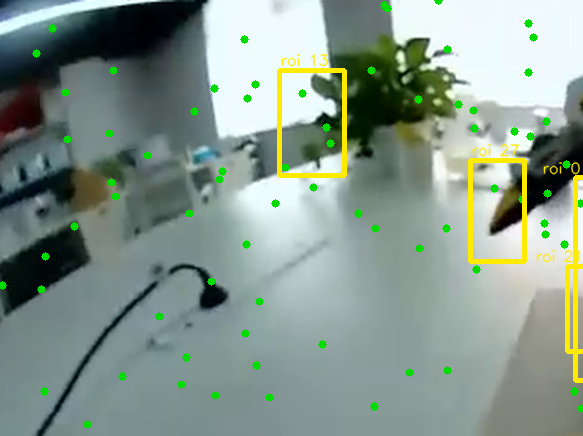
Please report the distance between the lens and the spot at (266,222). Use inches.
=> Roughly 29.2 inches.
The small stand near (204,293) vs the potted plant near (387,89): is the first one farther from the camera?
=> No.
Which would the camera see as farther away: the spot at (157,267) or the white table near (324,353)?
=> The spot at (157,267).
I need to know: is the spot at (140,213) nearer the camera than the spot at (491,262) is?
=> No.
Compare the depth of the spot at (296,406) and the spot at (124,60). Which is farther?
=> The spot at (124,60).
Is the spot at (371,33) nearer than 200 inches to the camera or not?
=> Yes.
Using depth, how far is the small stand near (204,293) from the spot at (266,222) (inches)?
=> Roughly 12.6 inches.
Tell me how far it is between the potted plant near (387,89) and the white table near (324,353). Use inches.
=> Roughly 29.3 inches.
